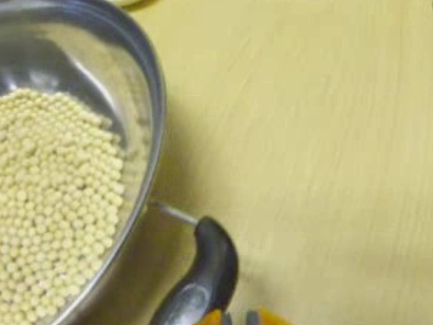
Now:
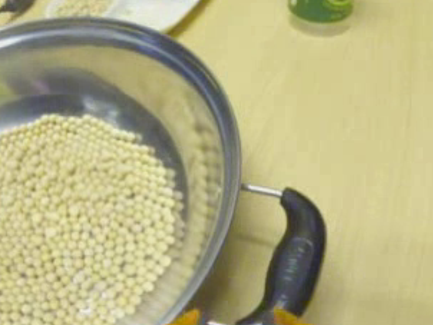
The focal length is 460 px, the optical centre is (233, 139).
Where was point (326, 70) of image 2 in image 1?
[309, 30]
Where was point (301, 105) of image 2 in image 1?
[283, 66]
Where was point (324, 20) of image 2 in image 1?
out of view
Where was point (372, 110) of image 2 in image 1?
[359, 69]
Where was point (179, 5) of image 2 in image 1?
out of view
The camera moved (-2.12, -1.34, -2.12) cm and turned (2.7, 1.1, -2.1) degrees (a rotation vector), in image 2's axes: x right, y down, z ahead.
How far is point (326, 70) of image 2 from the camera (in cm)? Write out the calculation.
Same point in image 1: (309, 30)
Lens distortion: too large to triangulate
Estimated depth ≈ 37.4 cm
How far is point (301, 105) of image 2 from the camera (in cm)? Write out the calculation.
Same point in image 1: (283, 66)
Lens distortion: too large to triangulate
Estimated depth ≈ 34.9 cm
